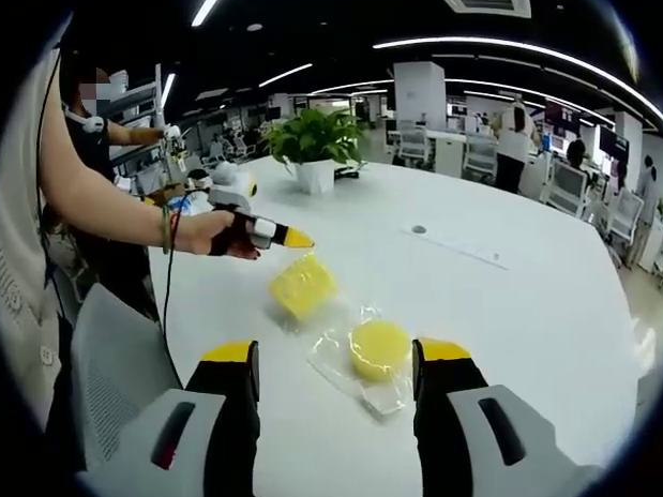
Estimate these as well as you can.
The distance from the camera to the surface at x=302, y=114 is 674mm.
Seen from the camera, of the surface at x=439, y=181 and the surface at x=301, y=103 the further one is the surface at x=301, y=103.
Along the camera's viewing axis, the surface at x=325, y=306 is 371mm out.
